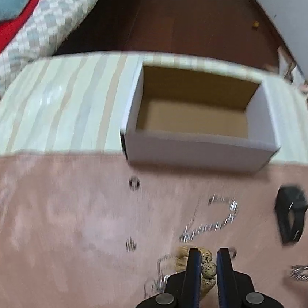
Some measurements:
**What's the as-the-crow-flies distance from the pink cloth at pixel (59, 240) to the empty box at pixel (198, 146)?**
It comes to 197 millimeters.

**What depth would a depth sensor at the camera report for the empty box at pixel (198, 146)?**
Approximately 243 millimeters.

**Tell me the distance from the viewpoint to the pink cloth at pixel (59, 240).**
The depth is 240 millimeters.

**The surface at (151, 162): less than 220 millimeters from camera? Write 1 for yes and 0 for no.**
0

